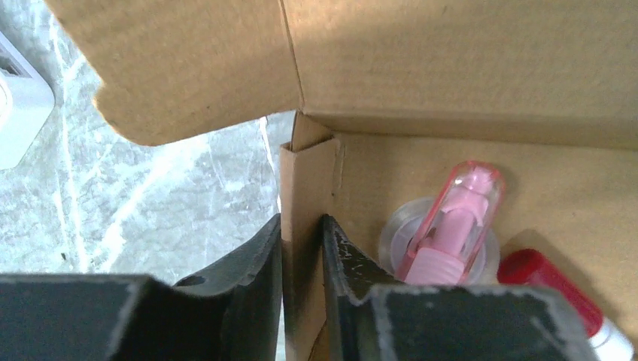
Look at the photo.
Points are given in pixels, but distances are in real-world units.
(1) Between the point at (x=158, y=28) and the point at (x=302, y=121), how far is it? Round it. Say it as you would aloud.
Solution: two inches
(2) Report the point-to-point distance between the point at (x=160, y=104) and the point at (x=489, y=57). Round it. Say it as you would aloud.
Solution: three inches
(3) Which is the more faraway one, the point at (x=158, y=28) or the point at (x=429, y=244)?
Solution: the point at (x=429, y=244)
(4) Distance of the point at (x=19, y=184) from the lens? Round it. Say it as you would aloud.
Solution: eight inches
